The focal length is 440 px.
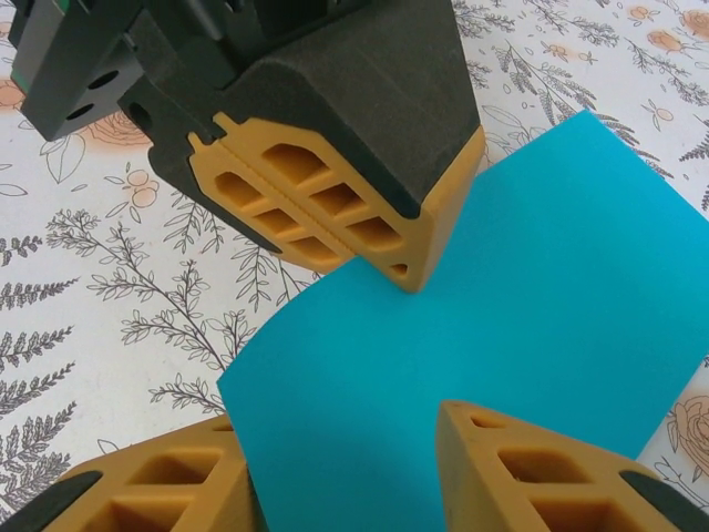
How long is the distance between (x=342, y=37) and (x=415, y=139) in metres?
0.02

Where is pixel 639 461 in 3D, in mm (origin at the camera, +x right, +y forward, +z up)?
(90, 138, -63)

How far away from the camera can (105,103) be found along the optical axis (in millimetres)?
95

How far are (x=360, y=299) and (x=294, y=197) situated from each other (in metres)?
0.03

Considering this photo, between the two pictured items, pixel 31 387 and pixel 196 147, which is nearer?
pixel 196 147

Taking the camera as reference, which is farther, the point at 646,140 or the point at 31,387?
the point at 646,140

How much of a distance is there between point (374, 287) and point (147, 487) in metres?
0.06

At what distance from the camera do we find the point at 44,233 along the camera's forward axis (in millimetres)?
160

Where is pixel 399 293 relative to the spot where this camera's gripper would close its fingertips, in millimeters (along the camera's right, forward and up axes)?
(10, 16, 27)

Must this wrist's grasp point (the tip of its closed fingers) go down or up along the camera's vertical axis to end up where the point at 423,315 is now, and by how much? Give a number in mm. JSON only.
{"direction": "up", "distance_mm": 21}

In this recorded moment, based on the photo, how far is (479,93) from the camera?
21.6 cm

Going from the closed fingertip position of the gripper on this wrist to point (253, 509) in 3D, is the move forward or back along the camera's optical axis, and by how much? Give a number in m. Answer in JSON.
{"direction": "back", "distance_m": 0.021}

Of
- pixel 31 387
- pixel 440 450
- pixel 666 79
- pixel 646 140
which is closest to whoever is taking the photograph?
pixel 440 450

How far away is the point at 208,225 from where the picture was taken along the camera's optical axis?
0.17 metres

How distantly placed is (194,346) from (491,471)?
10.8cm

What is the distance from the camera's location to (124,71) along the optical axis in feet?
0.27

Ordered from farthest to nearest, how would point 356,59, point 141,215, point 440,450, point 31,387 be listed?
point 141,215 → point 31,387 → point 440,450 → point 356,59

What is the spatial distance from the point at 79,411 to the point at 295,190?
0.10 metres

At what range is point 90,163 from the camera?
0.18m

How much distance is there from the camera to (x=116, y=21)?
2.59 inches

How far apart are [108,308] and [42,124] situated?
0.230ft

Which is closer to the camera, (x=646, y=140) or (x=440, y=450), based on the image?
(x=440, y=450)

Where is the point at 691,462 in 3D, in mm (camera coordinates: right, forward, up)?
(108, 139, -63)

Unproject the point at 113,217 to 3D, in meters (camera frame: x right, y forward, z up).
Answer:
(-0.092, 0.165, 0.018)

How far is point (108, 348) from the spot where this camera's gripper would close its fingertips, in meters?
0.09

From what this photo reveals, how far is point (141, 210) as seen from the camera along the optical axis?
168 mm

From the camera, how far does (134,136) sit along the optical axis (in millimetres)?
185
